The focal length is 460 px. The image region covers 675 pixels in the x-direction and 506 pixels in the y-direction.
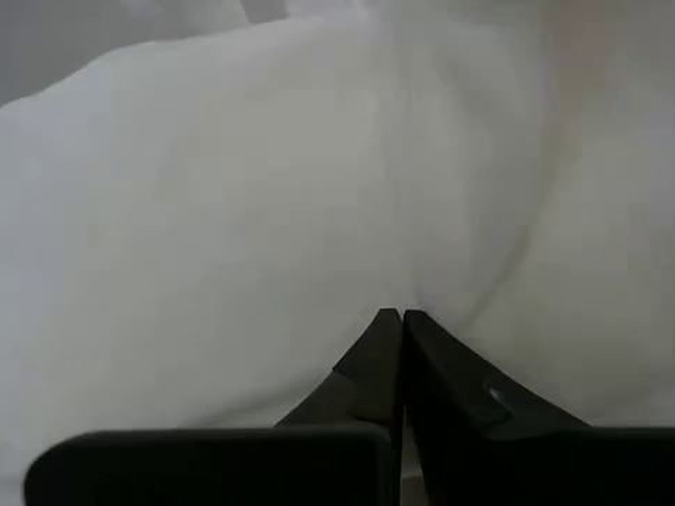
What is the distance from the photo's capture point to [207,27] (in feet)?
0.50

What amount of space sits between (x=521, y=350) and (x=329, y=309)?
5.5 cm

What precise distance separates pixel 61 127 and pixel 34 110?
1.2 cm

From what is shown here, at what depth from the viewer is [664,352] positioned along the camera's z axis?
0.363ft

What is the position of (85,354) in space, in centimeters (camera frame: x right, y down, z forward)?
(-7.7, 3.1, 14.2)

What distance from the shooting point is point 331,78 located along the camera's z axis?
0.14 meters

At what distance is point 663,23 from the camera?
0.423 feet

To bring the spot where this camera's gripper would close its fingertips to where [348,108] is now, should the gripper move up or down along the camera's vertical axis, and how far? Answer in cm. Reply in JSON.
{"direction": "up", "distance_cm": 6.5}

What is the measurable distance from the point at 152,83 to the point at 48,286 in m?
0.07

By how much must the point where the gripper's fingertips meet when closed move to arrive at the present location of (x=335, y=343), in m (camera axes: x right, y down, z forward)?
(-0.016, 0.007, 0.026)

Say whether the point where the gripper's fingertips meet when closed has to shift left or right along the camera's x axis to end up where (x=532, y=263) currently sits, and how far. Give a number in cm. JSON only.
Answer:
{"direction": "right", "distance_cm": 3.9}

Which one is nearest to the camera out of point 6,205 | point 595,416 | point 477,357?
point 477,357

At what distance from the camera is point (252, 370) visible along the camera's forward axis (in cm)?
13.5

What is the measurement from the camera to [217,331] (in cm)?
13.9

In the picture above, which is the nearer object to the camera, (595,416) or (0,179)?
(595,416)

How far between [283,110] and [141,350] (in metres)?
0.09

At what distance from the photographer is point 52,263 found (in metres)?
0.15

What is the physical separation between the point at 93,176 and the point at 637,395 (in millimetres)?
173

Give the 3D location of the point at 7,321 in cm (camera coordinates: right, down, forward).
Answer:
(-10.4, 2.2, 14.8)

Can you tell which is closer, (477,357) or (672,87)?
(477,357)

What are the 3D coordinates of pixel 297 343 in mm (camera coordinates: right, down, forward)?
(-12, 27, 136)

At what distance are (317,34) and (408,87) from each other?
0.112 ft

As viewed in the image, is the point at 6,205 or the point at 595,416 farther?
the point at 6,205

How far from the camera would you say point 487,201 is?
0.13 metres

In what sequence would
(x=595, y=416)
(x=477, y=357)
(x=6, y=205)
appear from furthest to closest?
(x=6, y=205), (x=595, y=416), (x=477, y=357)

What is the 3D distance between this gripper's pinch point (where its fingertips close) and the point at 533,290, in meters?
0.04

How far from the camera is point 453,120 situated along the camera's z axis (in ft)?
0.44
